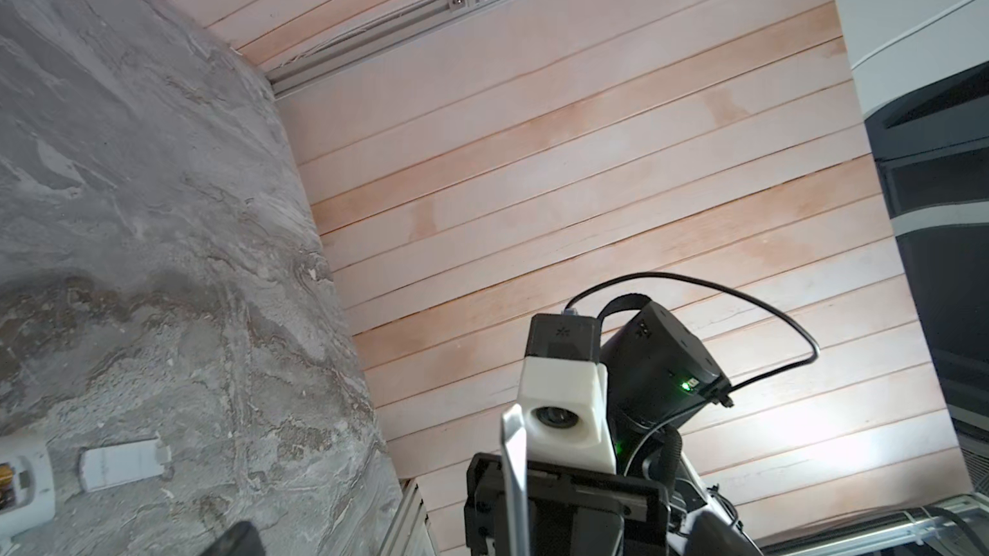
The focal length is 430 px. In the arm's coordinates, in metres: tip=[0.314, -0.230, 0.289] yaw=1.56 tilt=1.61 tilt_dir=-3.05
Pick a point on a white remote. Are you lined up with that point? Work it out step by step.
White remote: at (24, 480)
Spot straight below the gripper: below the picture
Gap right in the picture ≈ -0.006 m
Gap up in the picture ≈ 0.118 m
Picture right, in the arm's axes = (cos(yaw), sin(yaw)) = (cos(1.56), sin(1.56)) = (0.011, 1.000)
Picture up, in the arm's axes = (-sin(yaw), cos(yaw)) = (-1.000, 0.011)
Move = gap right × picture right + gap up × picture up = -0.006 × (0.011, 1.000) + 0.118 × (-1.000, 0.011) = (-0.118, -0.005) m
Goal = tip + move = (0.314, -0.230) + (-0.118, -0.005) = (0.196, -0.235) m
Distance to move = √((-0.118)² + (-0.005)²) = 0.118 m
Lined up (within 0.02 m)? 0.118 ≥ 0.02, so no
